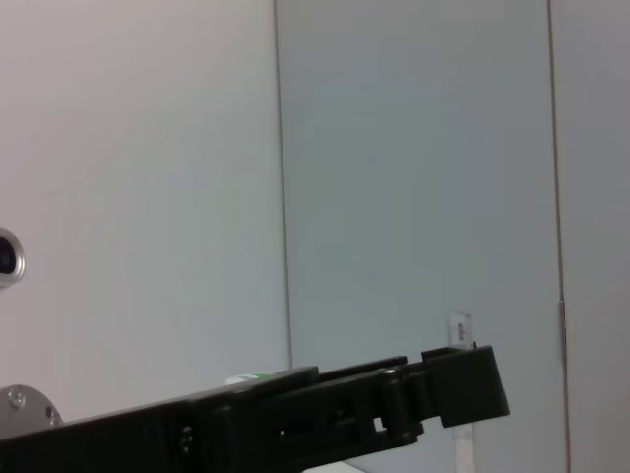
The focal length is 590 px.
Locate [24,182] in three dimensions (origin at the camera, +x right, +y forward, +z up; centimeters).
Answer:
(-32.9, 66.7, 6.2)

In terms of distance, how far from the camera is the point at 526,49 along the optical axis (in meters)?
0.495

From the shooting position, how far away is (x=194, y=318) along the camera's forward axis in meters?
0.743

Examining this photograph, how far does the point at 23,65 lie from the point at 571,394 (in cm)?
65.4

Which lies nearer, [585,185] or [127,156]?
[585,185]

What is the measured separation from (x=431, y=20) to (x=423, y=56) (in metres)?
0.034

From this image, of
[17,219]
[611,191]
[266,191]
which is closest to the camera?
[611,191]

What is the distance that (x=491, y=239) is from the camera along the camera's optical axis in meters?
0.524

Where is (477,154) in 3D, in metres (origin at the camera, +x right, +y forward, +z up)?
(0.140, 0.536, 0.076)

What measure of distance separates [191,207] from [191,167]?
0.052 metres

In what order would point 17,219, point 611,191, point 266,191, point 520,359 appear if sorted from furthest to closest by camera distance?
point 266,191 → point 17,219 → point 520,359 → point 611,191

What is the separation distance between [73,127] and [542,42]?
1.683 feet

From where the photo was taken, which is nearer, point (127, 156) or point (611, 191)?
point (611, 191)

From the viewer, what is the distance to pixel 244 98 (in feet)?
2.622

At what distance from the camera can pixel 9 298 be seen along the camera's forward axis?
25.67 inches

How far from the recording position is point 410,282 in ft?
1.990

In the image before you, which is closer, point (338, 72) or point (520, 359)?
point (520, 359)

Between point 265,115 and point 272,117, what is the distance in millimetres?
10

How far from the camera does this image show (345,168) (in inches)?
27.50

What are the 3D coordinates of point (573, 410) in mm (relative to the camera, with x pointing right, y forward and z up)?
(194, 463, -132)

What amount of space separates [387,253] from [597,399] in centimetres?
25.4

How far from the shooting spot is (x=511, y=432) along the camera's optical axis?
0.509m

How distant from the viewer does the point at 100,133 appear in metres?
0.710
